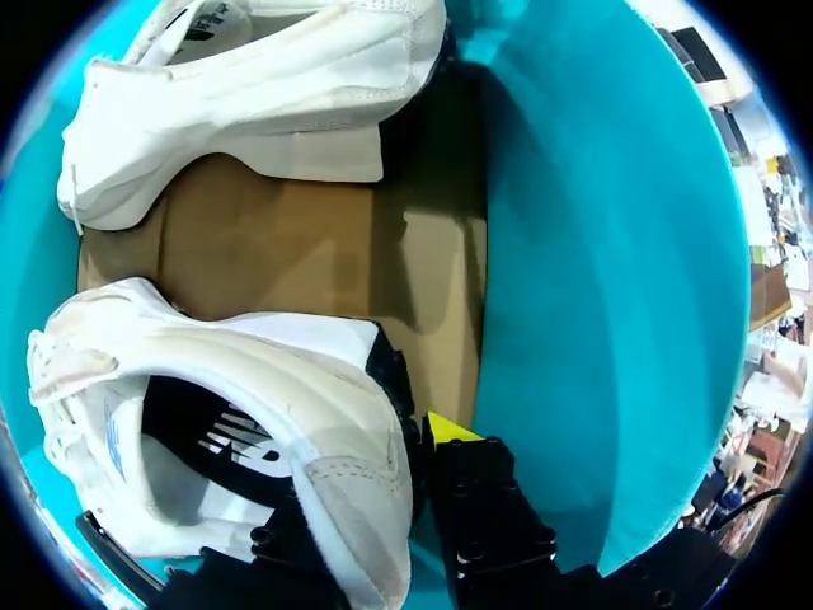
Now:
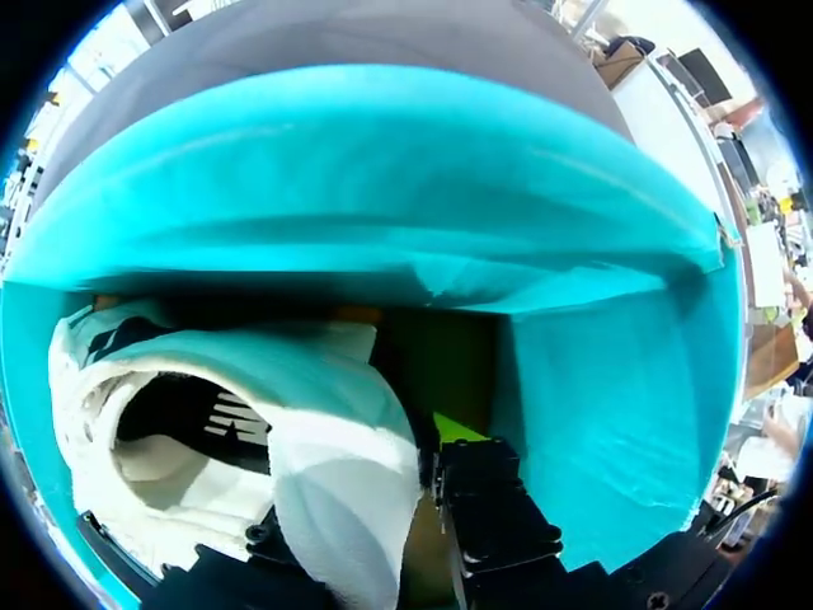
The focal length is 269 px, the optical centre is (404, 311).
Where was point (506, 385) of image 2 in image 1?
[492, 106]
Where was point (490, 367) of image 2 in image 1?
[477, 110]
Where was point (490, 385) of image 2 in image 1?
[480, 122]
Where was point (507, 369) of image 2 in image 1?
[490, 96]
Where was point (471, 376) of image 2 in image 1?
[461, 112]
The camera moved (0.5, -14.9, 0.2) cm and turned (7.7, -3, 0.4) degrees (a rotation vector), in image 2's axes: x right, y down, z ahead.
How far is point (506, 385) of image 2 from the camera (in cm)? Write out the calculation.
In image 1: (492, 106)
Lens distortion: too large to triangulate
Depth by eye: about 13.5 cm
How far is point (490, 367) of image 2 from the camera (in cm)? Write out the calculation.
In image 1: (477, 110)
Lens distortion: too large to triangulate
Depth by eye: about 15.1 cm
